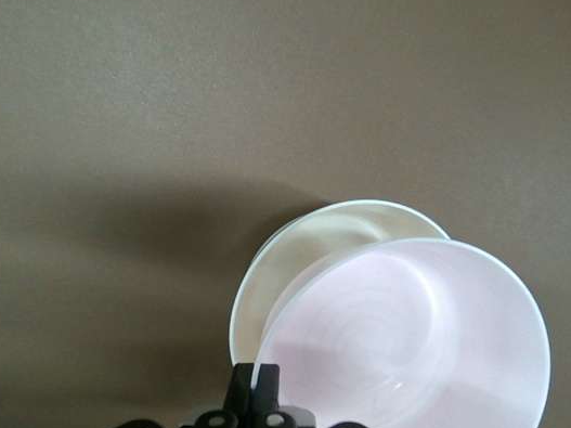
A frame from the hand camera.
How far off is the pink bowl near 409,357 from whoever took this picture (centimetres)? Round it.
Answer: 20cm
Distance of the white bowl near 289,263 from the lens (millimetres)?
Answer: 215mm
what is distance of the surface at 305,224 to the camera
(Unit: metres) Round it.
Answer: 0.21m
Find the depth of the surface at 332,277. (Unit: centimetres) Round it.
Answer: 19cm
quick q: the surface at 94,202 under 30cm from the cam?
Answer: yes
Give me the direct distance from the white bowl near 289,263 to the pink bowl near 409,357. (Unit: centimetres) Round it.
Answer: 7cm
